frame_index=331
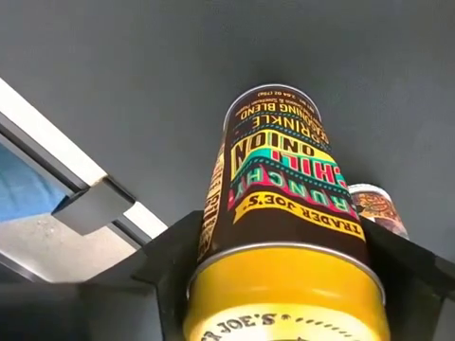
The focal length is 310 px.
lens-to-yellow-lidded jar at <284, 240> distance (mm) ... 65
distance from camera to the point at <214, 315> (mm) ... 62
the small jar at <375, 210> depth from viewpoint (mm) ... 150
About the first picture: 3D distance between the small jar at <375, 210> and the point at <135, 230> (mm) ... 152
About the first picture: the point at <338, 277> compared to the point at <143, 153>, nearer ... point at <338, 277>
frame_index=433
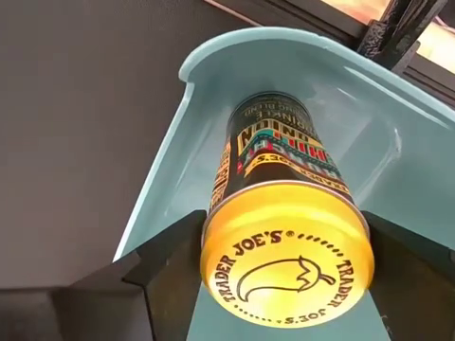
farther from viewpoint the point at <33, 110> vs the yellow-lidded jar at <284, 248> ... point at <33, 110>
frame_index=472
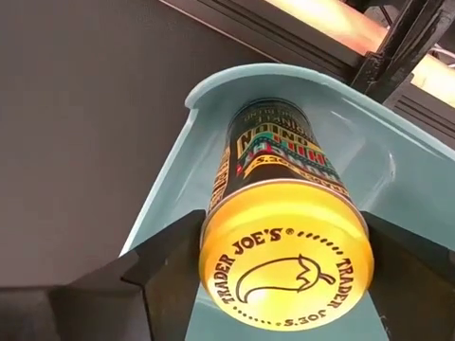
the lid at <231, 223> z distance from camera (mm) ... 74
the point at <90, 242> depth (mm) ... 230
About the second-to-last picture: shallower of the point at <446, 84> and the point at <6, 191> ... point at <446, 84>
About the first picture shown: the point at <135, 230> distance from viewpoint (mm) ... 212
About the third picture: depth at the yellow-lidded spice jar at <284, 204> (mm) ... 71
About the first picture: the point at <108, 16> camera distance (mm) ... 134
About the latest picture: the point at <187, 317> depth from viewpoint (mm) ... 90
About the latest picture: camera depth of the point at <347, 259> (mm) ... 72
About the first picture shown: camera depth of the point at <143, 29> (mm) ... 135
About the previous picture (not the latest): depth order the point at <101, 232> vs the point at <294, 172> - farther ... point at <101, 232>
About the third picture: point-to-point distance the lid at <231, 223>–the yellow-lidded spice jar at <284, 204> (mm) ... 14
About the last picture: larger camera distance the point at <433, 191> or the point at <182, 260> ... point at <433, 191>
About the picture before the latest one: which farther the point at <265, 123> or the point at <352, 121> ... point at <352, 121>
